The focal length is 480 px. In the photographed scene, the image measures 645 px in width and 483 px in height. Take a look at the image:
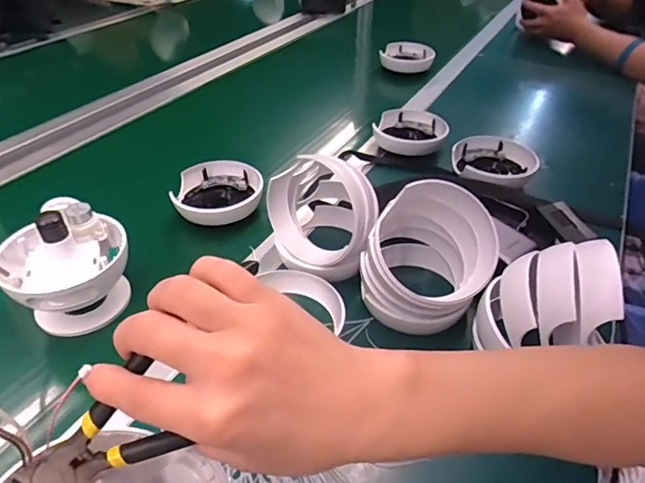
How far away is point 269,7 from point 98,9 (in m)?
0.610

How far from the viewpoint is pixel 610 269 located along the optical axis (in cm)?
36.0

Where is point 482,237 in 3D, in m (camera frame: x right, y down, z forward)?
(0.157, -0.004, 0.470)

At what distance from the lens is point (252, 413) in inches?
7.21

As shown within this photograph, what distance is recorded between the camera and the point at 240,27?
195.1 cm

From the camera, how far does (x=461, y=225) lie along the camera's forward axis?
19.11 inches

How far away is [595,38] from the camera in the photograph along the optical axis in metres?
1.172

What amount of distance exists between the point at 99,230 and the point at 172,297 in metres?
0.342

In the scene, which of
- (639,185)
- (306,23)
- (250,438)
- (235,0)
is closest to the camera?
(250,438)

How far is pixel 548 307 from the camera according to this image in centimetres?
36.6

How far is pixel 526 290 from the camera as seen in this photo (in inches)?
15.17

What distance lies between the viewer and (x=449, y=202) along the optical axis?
0.486 m

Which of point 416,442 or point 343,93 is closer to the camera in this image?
point 416,442

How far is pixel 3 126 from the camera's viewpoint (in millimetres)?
1374

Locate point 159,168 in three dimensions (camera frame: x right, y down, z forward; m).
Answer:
(-0.338, -0.151, 0.990)

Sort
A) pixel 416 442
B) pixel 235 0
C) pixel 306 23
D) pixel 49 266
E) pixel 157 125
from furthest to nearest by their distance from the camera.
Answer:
pixel 235 0 → pixel 306 23 → pixel 157 125 → pixel 49 266 → pixel 416 442

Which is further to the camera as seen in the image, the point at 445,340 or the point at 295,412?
the point at 445,340

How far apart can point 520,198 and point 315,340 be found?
485 mm

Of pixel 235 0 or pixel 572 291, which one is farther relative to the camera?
pixel 235 0

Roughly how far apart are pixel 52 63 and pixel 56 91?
0.083 metres

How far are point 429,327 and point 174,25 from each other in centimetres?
143.9

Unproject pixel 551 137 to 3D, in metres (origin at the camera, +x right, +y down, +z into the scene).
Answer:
(0.516, -0.235, 1.077)

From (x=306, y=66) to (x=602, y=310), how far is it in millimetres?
1286
